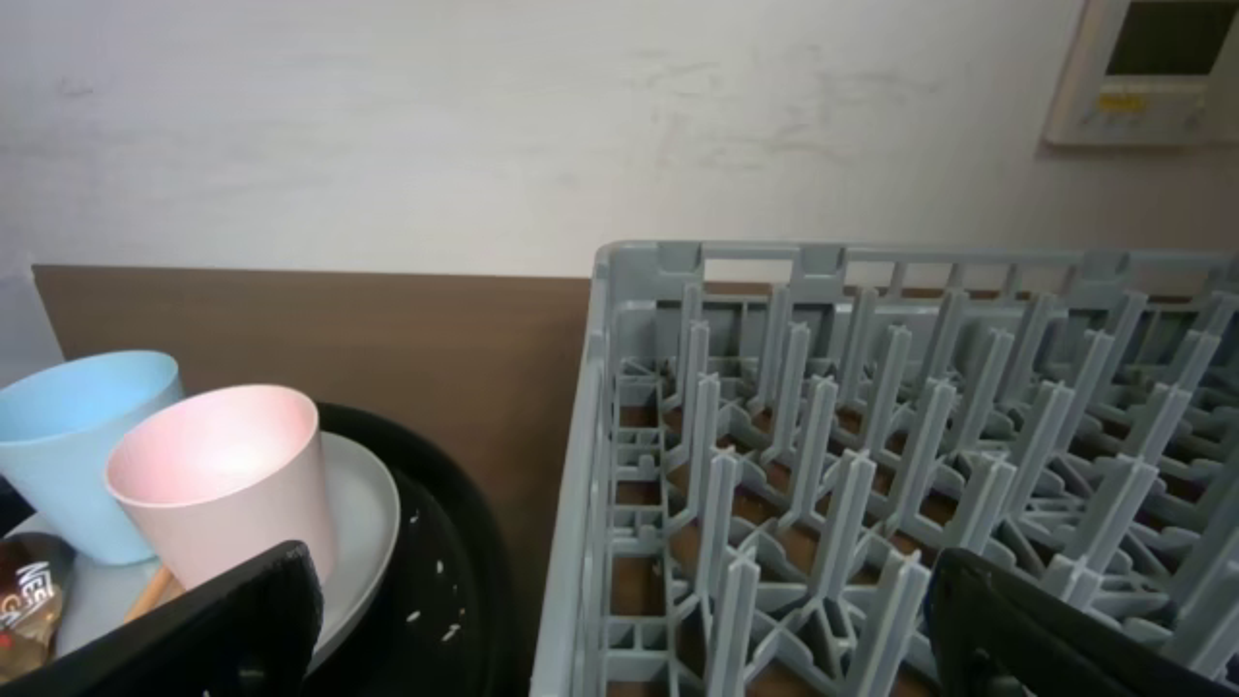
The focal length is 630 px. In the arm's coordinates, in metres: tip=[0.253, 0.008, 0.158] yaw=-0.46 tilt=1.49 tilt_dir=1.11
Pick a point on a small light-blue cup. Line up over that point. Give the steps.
Small light-blue cup: pixel (70, 409)
Where the gripper would land: below the image
Offset right in the image ≈ -0.266 m
Offset up in the image ≈ 0.181 m
Image right, in the arm's axes = (cos(yaw), sin(yaw)) = (cos(-0.46), sin(-0.46)) = (0.896, -0.444)
Image up, in the arm's axes = (-sin(yaw), cos(yaw)) = (0.444, 0.896)
Move = offset right × image right + offset up × image up = -0.266 × (0.896, -0.444) + 0.181 × (0.444, 0.896) = (-0.158, 0.280) m
Target = tip + move = (0.253, 0.008) + (-0.158, 0.280) = (0.095, 0.288) m
Length of the move = √((-0.158)² + 0.280²) = 0.322 m
Already lined up (within 0.02 m)? 0.322 ≥ 0.02, so no
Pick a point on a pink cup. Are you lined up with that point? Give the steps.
Pink cup: pixel (213, 477)
Where the gripper would land: below the image
Offset right in the image ≈ -0.183 m
Offset up in the image ≈ 0.150 m
Image right, in the arm's axes = (cos(yaw), sin(yaw)) = (cos(-0.46), sin(-0.46)) = (0.896, -0.444)
Image up, in the arm's axes = (-sin(yaw), cos(yaw)) = (0.444, 0.896)
Move = offset right × image right + offset up × image up = -0.183 × (0.896, -0.444) + 0.150 × (0.444, 0.896) = (-0.097, 0.216) m
Target = tip + move = (0.253, 0.008) + (-0.097, 0.216) = (0.156, 0.224) m
Length of the move = √((-0.097)² + 0.216²) = 0.237 m
Lined up (within 0.02 m)? 0.237 ≥ 0.02, so no
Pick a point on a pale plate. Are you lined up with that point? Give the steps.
Pale plate: pixel (362, 500)
Where the gripper would land: below the image
Offset right in the image ≈ -0.137 m
Offset up in the image ≈ 0.187 m
Image right, in the arm's axes = (cos(yaw), sin(yaw)) = (cos(-0.46), sin(-0.46)) = (0.896, -0.444)
Image up, in the arm's axes = (-sin(yaw), cos(yaw)) = (0.444, 0.896)
Move = offset right × image right + offset up × image up = -0.137 × (0.896, -0.444) + 0.187 × (0.444, 0.896) = (-0.040, 0.228) m
Target = tip + move = (0.253, 0.008) + (-0.040, 0.228) = (0.213, 0.236) m
Length of the move = √((-0.040)² + 0.228²) = 0.231 m
Lined up (within 0.02 m)? 0.231 ≥ 0.02, so no
